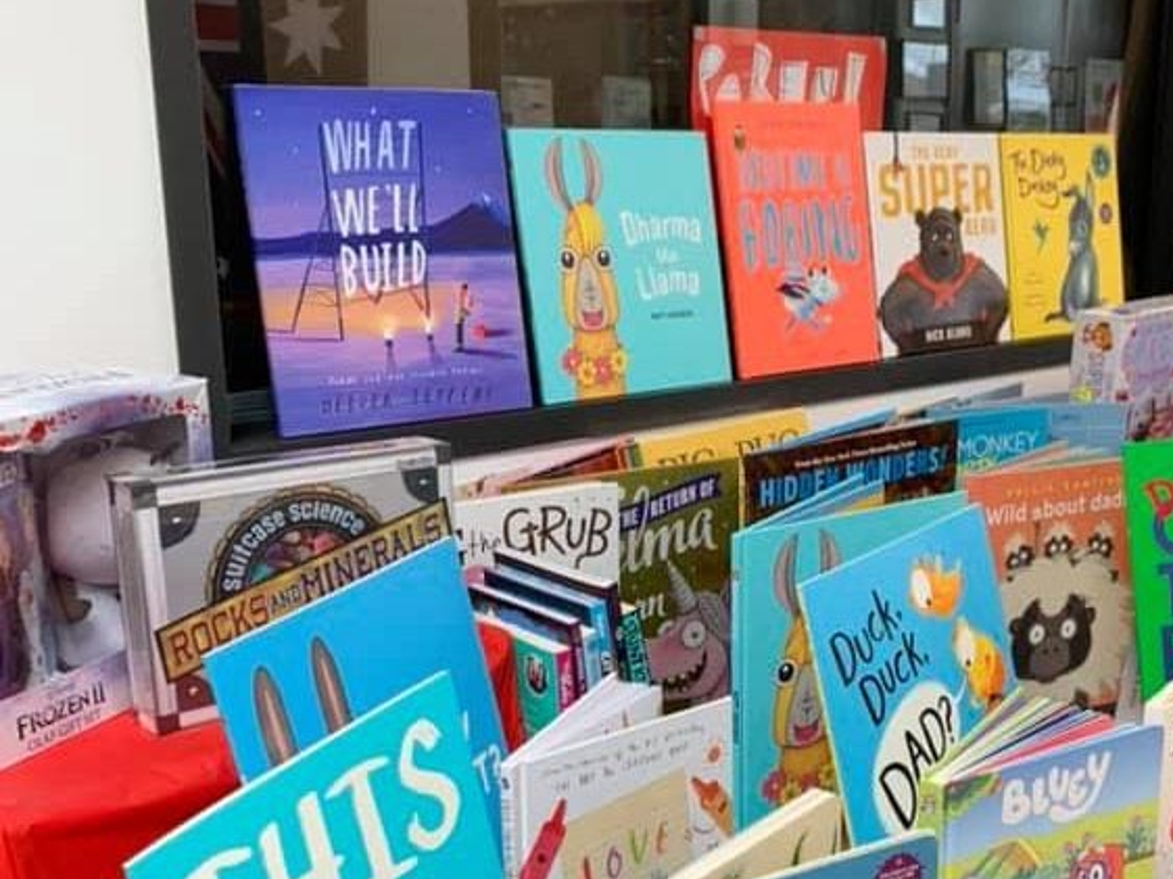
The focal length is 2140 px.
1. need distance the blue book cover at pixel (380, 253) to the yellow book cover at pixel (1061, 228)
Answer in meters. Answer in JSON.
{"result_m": 0.87}
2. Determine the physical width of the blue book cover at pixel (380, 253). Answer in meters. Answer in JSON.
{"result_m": 0.22}
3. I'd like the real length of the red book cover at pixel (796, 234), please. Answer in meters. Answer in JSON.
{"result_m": 0.26}
